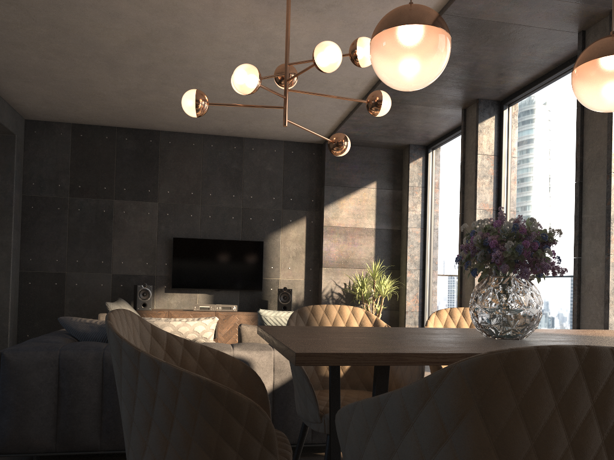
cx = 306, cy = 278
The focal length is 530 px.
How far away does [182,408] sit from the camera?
1.26 metres

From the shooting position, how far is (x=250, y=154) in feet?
25.2

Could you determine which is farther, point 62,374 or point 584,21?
point 584,21

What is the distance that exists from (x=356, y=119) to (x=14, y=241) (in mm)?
4639

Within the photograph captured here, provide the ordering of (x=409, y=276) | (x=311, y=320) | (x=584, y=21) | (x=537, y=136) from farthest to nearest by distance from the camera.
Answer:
1. (x=409, y=276)
2. (x=537, y=136)
3. (x=584, y=21)
4. (x=311, y=320)

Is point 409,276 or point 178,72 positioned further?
point 409,276

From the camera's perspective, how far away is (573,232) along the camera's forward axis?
4648 mm

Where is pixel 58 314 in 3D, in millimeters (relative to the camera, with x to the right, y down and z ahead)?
(-3349, 489, 7136)

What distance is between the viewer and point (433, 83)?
5.35 m

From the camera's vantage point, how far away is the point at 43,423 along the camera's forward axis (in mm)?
2522

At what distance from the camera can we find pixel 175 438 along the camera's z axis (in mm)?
1279

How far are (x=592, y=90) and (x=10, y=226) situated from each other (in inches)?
272

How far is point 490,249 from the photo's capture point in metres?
1.58

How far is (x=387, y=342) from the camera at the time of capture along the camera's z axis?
1.41m

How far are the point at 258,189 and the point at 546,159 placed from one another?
13.1 ft

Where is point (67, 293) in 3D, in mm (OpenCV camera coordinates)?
(-3240, 207, 7162)

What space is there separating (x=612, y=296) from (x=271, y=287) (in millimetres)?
4745

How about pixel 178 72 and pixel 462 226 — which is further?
pixel 178 72

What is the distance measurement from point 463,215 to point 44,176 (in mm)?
5462

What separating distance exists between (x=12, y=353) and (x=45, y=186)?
531cm

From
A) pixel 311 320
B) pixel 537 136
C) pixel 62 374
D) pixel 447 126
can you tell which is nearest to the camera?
pixel 311 320

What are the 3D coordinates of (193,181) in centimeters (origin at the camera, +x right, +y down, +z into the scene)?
(-161, -138, 751)

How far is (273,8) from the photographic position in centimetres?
408
